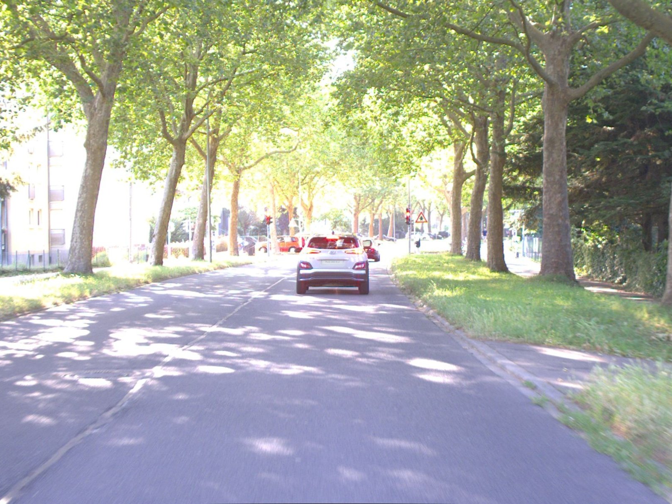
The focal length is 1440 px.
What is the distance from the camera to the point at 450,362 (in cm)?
1825

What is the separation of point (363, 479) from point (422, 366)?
8308 millimetres

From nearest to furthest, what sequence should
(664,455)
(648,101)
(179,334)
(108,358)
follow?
(664,455) < (108,358) < (179,334) < (648,101)

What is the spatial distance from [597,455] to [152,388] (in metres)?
5.96

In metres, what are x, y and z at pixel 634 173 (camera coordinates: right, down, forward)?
(10.47, -2.75, 50.58)

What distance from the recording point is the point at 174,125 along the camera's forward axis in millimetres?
60180

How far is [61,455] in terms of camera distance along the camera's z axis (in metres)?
10.3

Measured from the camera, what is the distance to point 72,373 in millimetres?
16716

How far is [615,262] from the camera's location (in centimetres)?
6143

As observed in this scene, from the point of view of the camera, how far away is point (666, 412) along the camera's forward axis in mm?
10355

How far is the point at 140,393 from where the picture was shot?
567 inches

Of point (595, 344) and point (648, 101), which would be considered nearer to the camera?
point (595, 344)

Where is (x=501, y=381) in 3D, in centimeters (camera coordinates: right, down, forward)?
(182, 142, 1589)

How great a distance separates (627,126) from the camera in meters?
51.2

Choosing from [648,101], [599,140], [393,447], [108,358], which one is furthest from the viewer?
[599,140]

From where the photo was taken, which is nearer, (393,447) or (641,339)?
(393,447)

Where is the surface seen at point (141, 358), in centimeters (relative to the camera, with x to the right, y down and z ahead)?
(-250, 136, 1848)

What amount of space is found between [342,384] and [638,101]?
106 feet

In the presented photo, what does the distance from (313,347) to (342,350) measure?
548 millimetres

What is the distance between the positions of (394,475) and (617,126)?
4363 centimetres

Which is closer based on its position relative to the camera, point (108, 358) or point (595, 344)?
point (108, 358)

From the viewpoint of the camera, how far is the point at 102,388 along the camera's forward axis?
48.6 ft

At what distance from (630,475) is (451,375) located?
7214mm
